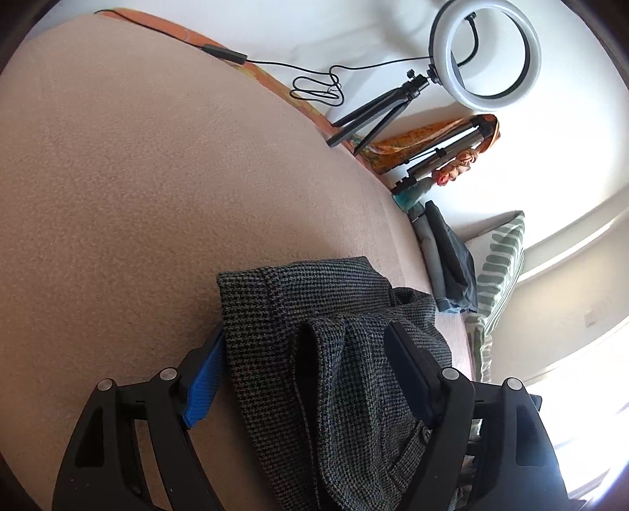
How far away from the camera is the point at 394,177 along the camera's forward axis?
1.796 feet

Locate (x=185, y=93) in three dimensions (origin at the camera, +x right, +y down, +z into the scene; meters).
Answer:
(-0.112, -0.152, 0.161)

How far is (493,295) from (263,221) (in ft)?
3.02

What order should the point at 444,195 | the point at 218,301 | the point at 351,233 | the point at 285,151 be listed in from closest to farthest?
the point at 218,301 < the point at 285,151 < the point at 351,233 < the point at 444,195

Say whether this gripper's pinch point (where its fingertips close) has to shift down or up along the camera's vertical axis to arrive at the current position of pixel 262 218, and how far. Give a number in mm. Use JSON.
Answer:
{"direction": "up", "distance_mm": 65}

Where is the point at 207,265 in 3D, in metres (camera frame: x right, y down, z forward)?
(-0.057, 0.003, 0.128)

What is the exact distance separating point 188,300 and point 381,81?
0.47 m

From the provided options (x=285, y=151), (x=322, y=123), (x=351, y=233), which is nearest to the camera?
(x=285, y=151)

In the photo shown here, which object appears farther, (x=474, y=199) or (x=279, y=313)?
(x=474, y=199)

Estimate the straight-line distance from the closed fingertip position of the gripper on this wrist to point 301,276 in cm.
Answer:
2.8

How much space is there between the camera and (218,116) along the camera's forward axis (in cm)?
18.3

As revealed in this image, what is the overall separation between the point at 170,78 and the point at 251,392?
0.26 m

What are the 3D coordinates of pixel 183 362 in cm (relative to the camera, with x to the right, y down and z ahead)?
(-4.8, 3.9, 7.7)

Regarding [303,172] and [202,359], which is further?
[303,172]

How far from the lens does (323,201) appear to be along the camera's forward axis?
258 millimetres

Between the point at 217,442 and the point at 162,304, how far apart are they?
0.243ft

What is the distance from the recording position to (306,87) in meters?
0.36

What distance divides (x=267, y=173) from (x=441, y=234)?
17.83 inches

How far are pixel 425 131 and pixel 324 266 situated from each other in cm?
45.4

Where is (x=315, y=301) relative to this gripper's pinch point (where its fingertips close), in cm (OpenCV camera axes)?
(0.4, -1.0, 1.3)

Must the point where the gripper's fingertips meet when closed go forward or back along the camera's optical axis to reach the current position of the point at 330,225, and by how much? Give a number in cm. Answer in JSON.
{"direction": "forward", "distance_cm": 11.8}

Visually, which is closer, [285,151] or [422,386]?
[422,386]

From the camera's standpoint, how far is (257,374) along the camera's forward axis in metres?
0.10

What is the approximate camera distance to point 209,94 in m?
0.18

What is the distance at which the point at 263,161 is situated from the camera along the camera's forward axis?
206mm

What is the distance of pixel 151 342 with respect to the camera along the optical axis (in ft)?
0.29

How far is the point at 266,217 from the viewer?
18.1 centimetres
